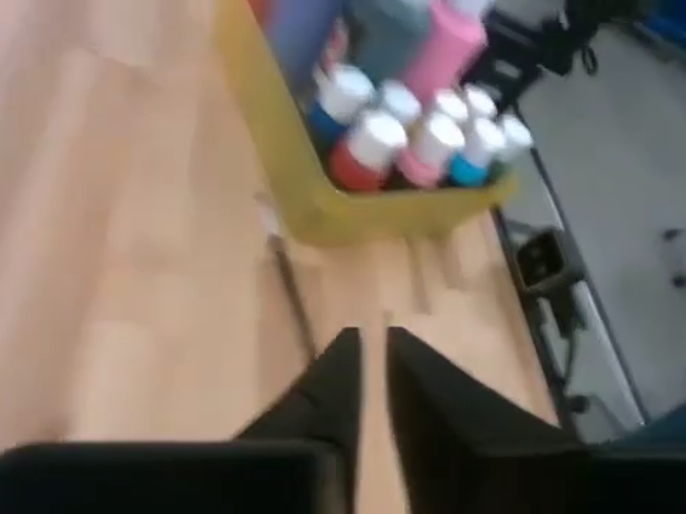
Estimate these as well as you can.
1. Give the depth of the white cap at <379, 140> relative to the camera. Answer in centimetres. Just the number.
27.0
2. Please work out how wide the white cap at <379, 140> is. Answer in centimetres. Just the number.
2.9
